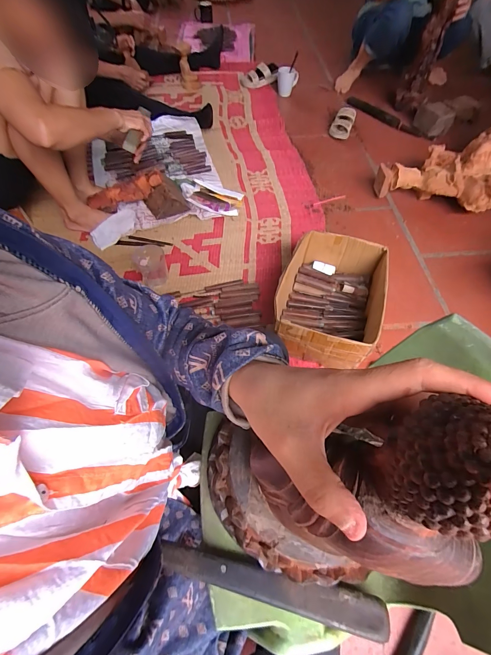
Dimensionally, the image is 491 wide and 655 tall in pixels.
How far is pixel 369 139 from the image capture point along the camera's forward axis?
4.419ft

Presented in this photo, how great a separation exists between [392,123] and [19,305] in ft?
5.396

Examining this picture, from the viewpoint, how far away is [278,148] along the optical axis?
123.1 centimetres

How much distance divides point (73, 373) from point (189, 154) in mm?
1233

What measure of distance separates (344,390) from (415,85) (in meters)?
1.746

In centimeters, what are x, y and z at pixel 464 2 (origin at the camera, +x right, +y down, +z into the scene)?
(79.6, -117.9, 109.8)

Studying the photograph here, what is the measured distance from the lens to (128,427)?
0.254 meters

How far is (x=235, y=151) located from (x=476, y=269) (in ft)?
3.209

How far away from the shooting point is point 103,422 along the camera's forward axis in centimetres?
22.9

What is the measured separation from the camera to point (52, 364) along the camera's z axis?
0.668 feet

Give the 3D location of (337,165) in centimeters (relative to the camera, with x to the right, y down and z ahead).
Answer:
(37.2, -65.9, 122.7)

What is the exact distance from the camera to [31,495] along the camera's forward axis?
0.182 m

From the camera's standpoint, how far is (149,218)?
1031 mm

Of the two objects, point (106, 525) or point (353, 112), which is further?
point (353, 112)

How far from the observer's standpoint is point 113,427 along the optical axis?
238 millimetres

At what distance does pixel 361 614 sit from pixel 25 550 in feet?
1.176

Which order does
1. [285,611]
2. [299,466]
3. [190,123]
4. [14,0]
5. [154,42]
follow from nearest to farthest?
[299,466], [285,611], [14,0], [190,123], [154,42]

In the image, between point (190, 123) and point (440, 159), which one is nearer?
point (440, 159)

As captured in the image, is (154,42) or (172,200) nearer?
(172,200)

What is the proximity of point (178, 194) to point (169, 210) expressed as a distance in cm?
8.8

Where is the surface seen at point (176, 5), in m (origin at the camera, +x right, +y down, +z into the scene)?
(-0.412, -1.926, 1.809)

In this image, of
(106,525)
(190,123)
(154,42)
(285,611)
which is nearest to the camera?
(106,525)

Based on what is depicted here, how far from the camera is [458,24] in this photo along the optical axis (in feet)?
3.928
